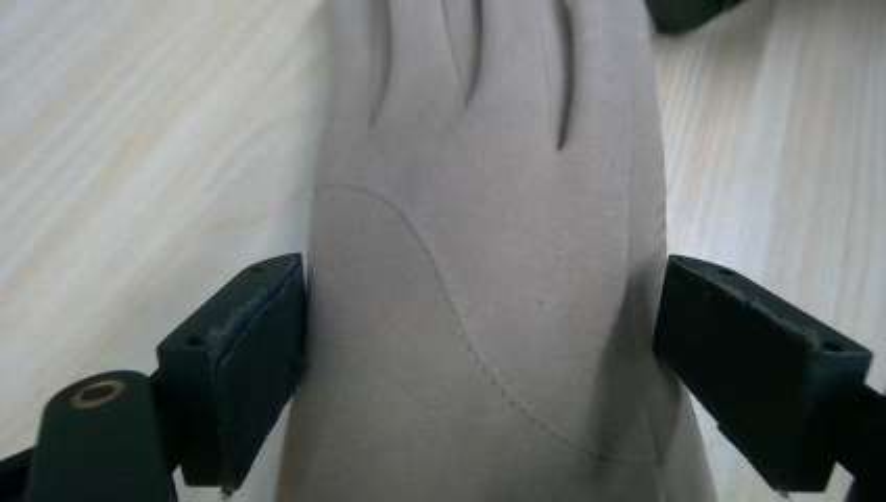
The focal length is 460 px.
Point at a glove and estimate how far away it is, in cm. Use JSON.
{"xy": [487, 392], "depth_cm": 9.3}
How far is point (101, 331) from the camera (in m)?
0.11
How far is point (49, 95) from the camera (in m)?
0.14
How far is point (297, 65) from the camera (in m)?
0.15
